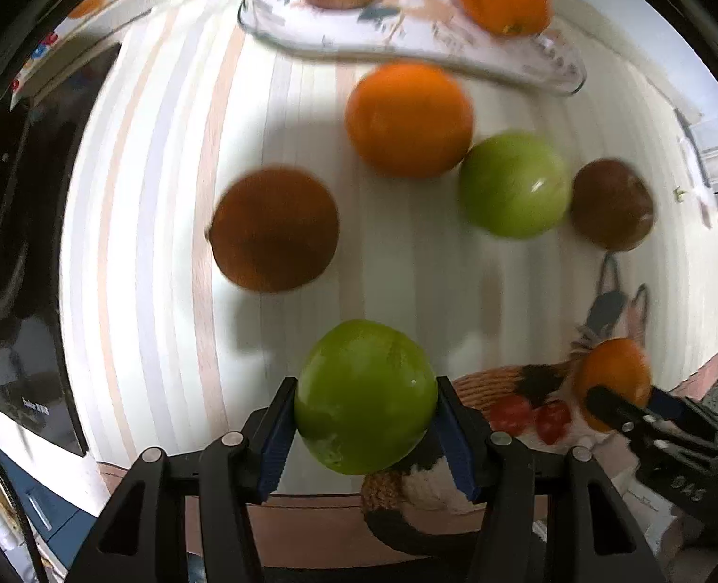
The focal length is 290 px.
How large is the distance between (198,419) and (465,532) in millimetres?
206

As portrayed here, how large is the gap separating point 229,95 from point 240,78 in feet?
0.05

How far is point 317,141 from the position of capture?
0.14m

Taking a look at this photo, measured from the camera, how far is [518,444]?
0.07m

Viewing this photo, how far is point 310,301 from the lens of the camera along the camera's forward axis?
0.472ft

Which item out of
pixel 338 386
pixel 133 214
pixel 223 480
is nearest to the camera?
pixel 223 480

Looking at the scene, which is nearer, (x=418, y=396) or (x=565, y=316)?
(x=418, y=396)

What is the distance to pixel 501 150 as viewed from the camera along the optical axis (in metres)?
0.10

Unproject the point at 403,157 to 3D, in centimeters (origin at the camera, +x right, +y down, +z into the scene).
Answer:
(1.7, -5.4, 10.7)

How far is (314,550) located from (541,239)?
263 mm

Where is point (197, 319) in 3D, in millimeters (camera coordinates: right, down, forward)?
(-88, 14, 139)

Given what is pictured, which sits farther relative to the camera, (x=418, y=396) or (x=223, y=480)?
(x=418, y=396)

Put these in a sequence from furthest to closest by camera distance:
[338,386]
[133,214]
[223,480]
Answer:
[133,214], [338,386], [223,480]

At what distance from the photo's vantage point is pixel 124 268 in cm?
13.5

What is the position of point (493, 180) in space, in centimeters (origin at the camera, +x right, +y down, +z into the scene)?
(5.6, -4.8, 10.6)

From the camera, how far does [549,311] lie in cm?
15.5

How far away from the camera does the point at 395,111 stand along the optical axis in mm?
101

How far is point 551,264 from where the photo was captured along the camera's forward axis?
0.508 ft

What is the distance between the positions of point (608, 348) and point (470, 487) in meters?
0.15

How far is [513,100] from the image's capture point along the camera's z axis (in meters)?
0.15

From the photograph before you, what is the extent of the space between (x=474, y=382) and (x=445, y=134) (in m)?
0.13

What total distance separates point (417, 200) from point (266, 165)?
0.08 metres

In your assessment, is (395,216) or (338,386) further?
(395,216)
